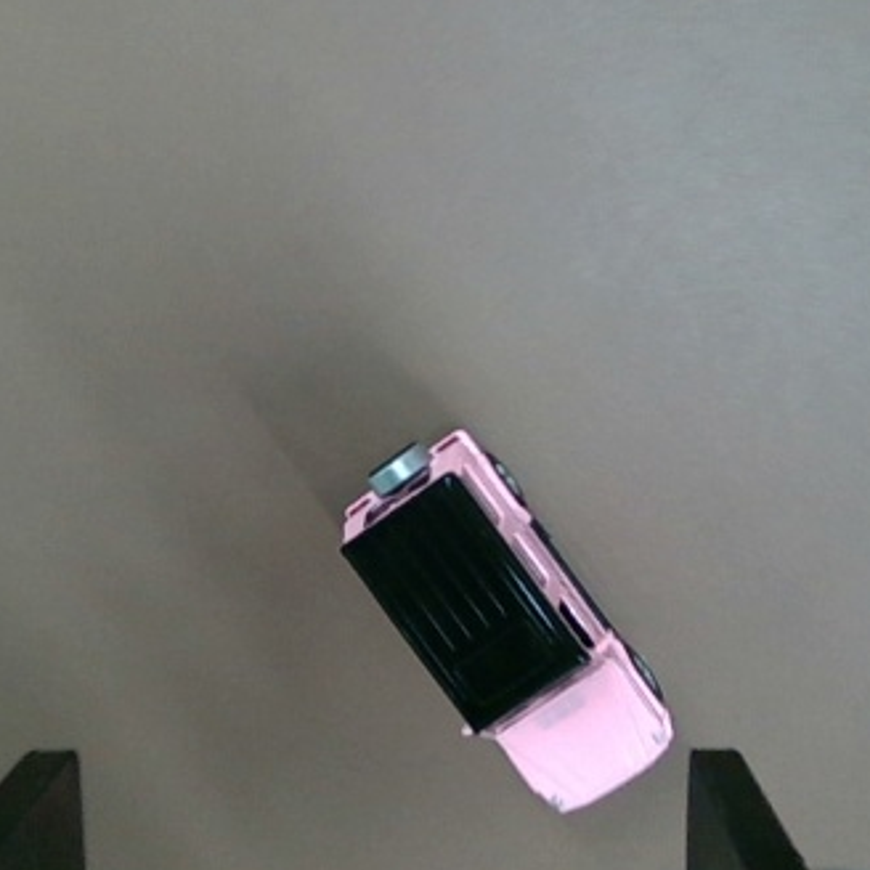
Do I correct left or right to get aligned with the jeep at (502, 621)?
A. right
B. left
A. right
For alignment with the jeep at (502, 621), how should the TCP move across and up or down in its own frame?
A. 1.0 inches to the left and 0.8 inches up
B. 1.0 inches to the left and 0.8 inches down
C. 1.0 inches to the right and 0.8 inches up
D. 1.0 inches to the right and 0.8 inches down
D. 1.0 inches to the right and 0.8 inches down
